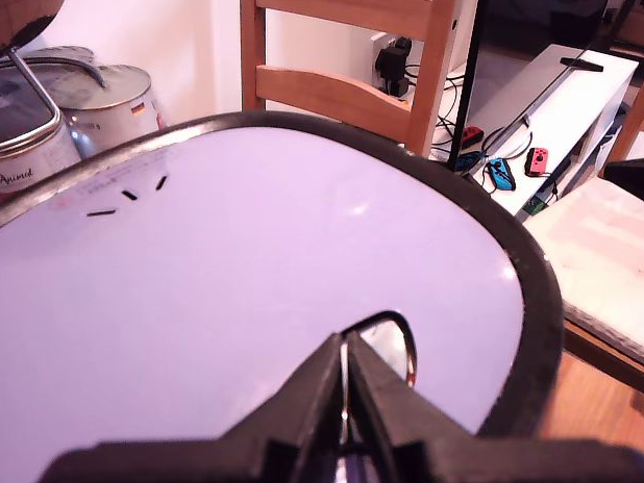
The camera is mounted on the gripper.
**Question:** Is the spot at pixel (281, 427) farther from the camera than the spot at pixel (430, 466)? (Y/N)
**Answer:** Y.

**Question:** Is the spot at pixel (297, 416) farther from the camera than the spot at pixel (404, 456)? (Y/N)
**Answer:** Y.

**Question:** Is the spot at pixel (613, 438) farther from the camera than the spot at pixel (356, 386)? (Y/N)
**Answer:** Y.

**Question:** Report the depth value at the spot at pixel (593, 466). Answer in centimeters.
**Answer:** That's 5.2 cm.

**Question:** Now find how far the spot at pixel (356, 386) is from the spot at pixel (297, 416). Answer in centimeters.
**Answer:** My estimate is 2.3 cm.

